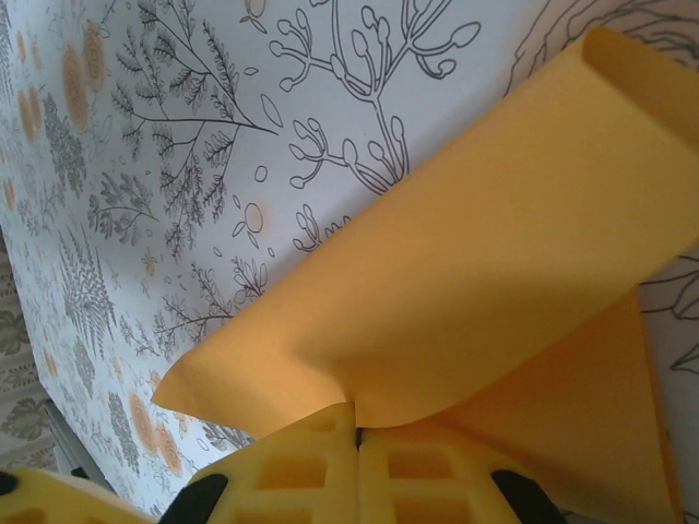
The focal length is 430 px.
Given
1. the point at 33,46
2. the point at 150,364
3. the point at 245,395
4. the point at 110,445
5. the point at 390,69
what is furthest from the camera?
the point at 110,445

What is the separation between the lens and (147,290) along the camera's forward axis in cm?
20.2

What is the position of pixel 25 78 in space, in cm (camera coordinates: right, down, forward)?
(-23.1, -13.0, 29.8)

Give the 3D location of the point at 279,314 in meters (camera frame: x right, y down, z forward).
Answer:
(-0.016, 0.012, 0.092)

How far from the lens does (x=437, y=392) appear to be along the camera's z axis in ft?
0.238

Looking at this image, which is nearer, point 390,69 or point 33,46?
point 390,69

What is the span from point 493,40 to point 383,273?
0.133 ft

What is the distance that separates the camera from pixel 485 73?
0.067 metres

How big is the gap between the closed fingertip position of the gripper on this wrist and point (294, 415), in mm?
20

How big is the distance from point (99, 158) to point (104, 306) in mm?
100

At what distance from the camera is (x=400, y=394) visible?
3.05 inches

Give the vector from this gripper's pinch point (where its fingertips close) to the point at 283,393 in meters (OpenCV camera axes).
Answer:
(-0.018, -0.004, 0.010)

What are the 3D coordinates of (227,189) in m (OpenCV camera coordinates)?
(-0.038, -0.022, 0.131)

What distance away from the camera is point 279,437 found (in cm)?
7.5

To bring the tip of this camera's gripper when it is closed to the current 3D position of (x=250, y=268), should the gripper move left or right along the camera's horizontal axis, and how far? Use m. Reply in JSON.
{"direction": "left", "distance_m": 0.032}

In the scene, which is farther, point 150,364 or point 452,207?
point 150,364

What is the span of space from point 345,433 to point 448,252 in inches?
1.46

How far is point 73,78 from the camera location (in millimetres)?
220

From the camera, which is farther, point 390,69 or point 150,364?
point 150,364

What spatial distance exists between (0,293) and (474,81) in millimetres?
775

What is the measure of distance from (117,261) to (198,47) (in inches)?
5.71

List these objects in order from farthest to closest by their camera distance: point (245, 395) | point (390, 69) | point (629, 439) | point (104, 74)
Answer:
point (104, 74) → point (245, 395) → point (390, 69) → point (629, 439)

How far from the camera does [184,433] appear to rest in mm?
207

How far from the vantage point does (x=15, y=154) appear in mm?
389

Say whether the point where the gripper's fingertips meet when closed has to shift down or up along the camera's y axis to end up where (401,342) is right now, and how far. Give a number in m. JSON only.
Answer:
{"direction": "up", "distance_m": 0.022}

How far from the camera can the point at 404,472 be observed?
2.81 inches

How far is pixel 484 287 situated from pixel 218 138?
9.8 cm
